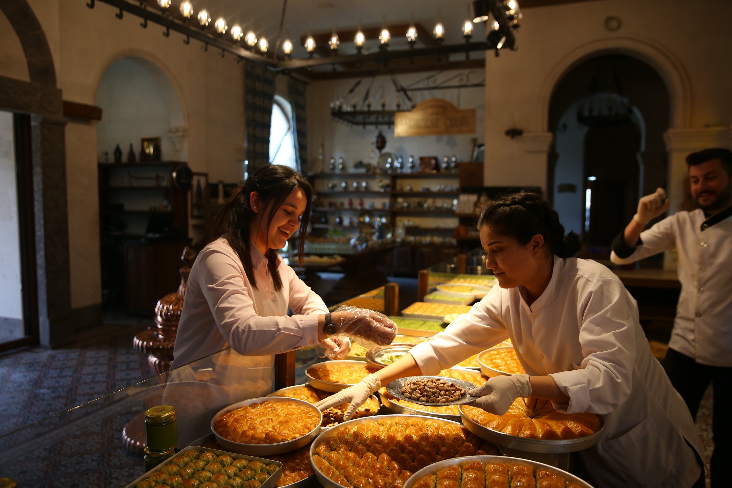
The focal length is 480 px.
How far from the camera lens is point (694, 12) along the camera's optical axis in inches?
257

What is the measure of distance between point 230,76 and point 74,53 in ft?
10.7

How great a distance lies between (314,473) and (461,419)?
21.8 inches

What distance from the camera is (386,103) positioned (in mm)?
11617

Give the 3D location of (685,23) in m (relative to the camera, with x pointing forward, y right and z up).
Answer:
(6.57, 4.37, 3.02)

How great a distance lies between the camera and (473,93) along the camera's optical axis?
10852mm

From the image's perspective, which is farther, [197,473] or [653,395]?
[653,395]

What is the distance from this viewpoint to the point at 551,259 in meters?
1.65

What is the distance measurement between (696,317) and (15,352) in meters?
6.27

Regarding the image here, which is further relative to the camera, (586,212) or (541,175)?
(586,212)

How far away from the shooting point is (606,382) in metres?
1.35

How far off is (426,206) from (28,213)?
296 inches

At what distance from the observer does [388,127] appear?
11531 millimetres

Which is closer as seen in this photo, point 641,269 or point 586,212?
point 641,269

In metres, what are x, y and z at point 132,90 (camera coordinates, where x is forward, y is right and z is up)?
(8.12, -3.95, 2.60)

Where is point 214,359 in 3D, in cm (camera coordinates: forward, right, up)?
(156, -49, -37)

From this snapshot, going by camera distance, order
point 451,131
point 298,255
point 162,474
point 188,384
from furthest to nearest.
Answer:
point 451,131 → point 298,255 → point 188,384 → point 162,474

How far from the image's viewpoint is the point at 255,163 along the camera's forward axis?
376 inches

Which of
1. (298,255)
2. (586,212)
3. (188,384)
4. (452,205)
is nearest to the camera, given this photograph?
(188,384)

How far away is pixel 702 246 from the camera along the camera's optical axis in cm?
275

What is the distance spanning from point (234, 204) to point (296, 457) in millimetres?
1006

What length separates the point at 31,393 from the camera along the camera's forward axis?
412 centimetres

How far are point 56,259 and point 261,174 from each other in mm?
4825
